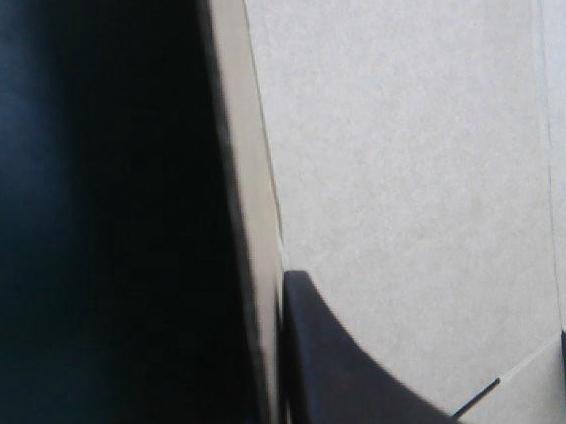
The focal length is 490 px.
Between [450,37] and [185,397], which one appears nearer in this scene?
[185,397]

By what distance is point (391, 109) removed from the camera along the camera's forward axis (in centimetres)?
20.8

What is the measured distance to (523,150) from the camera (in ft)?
0.849

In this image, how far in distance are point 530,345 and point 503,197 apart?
0.086 meters

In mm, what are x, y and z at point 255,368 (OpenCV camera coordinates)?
(-4, 25, 81)

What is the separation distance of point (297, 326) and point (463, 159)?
0.172m

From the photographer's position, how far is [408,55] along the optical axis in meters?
0.210

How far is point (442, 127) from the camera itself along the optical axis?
0.741 feet

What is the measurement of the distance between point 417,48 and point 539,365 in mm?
191

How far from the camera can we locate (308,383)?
0.074 m

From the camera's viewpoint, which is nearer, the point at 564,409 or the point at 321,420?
the point at 321,420

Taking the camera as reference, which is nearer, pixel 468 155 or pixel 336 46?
pixel 336 46

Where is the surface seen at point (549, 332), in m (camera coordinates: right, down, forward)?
(0.149, 0.067, 0.286)

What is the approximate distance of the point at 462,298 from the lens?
24.5 cm

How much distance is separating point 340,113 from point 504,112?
103mm

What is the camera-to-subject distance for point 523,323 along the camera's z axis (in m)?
0.273

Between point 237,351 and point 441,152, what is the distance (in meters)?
0.172

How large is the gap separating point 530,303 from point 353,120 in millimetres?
155

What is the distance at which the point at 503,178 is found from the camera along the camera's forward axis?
0.828 ft

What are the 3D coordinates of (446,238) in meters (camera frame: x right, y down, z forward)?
(0.077, 0.012, 0.235)

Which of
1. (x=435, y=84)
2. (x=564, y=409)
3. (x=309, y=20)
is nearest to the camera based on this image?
(x=309, y=20)

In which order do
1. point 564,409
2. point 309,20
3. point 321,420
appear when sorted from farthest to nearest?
point 564,409
point 309,20
point 321,420

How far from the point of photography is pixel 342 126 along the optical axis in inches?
7.71
